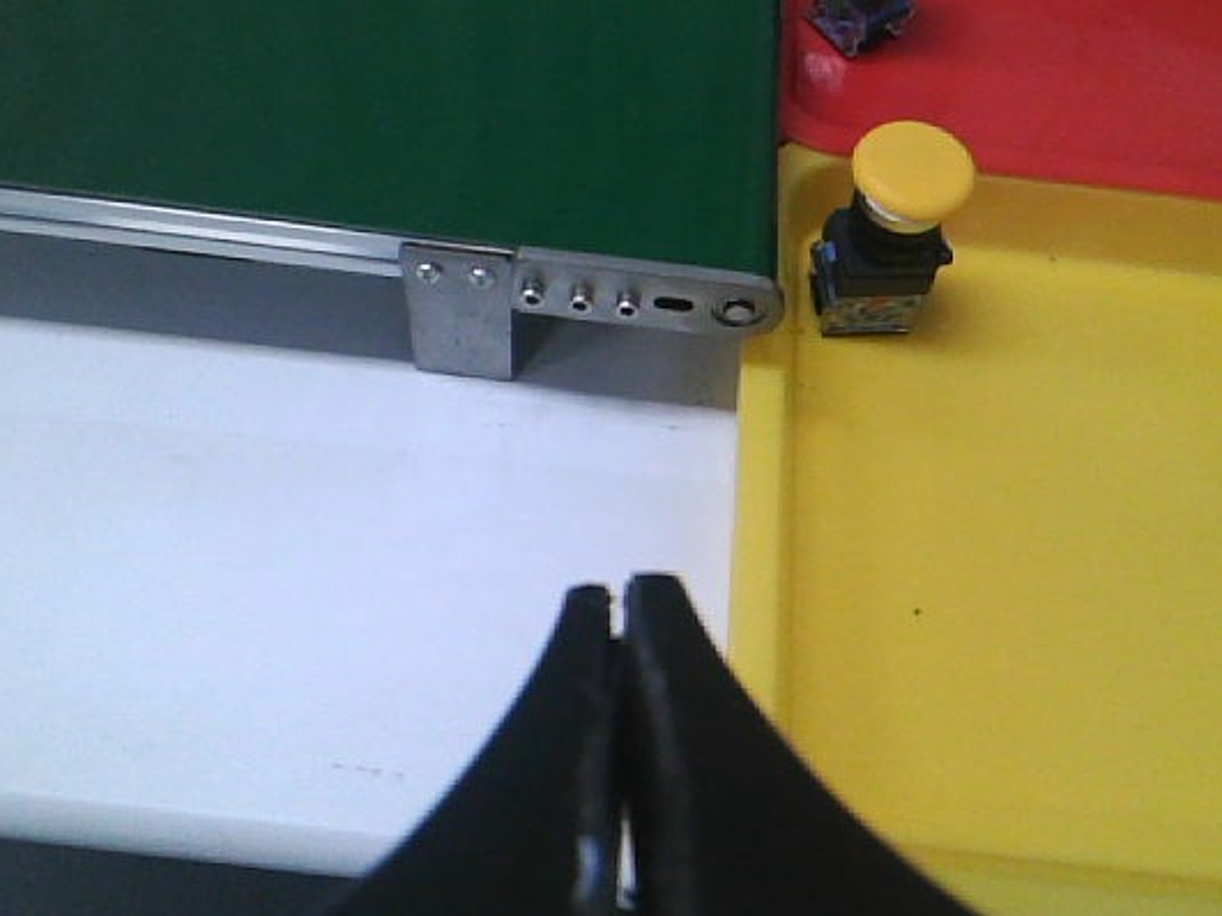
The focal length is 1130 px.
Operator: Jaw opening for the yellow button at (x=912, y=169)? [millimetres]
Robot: 36 millimetres.
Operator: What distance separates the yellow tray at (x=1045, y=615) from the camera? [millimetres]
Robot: 350 millimetres.
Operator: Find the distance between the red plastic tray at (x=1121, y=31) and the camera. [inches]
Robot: 19.6 inches.
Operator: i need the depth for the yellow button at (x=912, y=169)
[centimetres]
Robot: 34.4 centimetres.
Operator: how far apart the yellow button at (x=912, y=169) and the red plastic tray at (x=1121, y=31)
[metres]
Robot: 0.218 metres.
